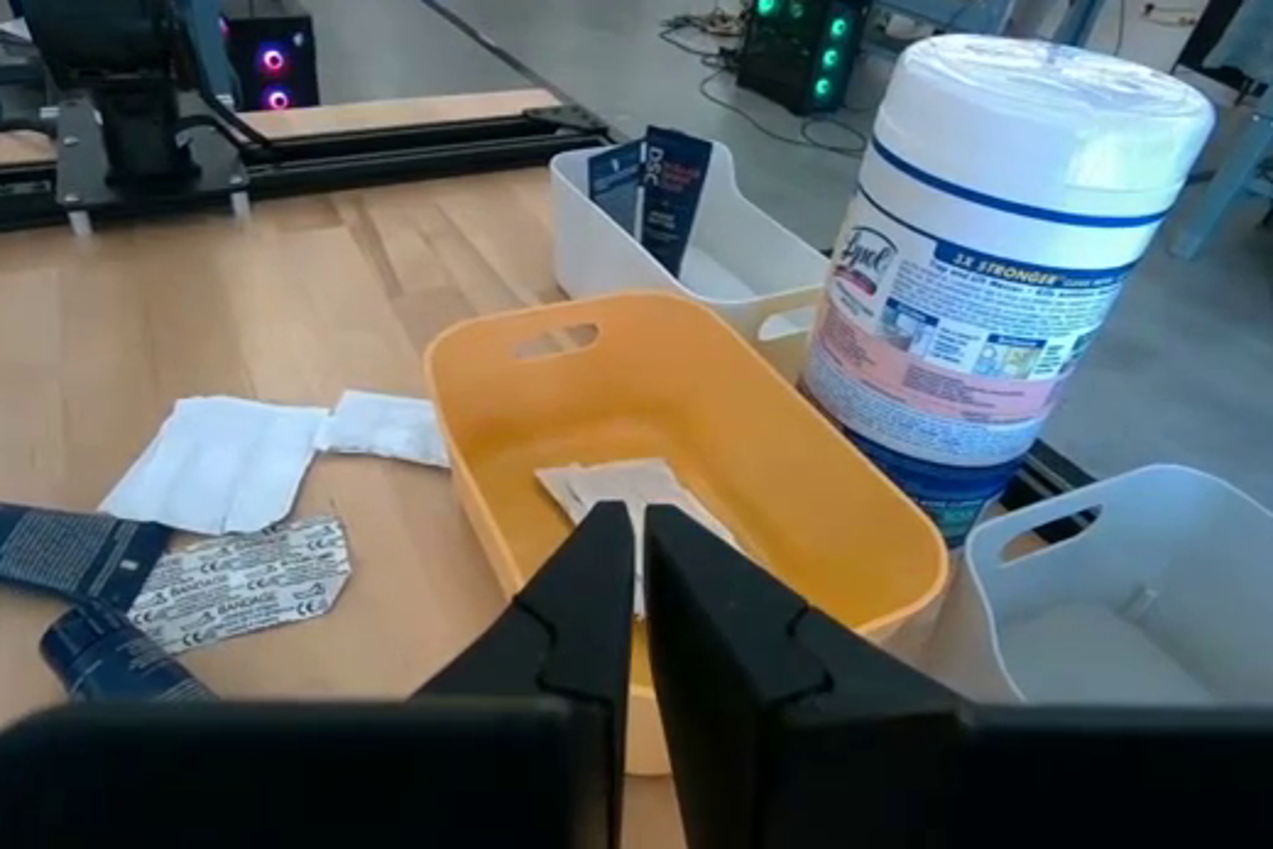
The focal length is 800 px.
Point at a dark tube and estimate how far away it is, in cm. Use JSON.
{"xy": [79, 556], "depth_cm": 32.7}
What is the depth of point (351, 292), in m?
0.52
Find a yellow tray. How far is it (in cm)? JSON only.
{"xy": [647, 385], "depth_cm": 41.3}
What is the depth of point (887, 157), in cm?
29.2
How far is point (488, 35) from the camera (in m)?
3.81
